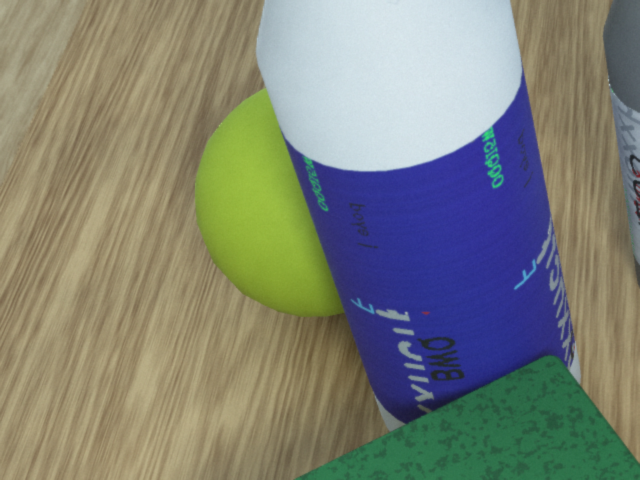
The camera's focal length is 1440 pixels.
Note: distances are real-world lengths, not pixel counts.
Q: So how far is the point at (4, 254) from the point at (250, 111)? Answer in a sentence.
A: My estimate is 14.4 cm.
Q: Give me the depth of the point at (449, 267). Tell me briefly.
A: 36.9 cm.
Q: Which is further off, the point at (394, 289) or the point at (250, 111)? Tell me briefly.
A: The point at (250, 111).
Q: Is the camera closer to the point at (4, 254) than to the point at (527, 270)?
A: nope
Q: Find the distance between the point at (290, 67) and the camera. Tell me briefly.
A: Looks like 33.9 cm.
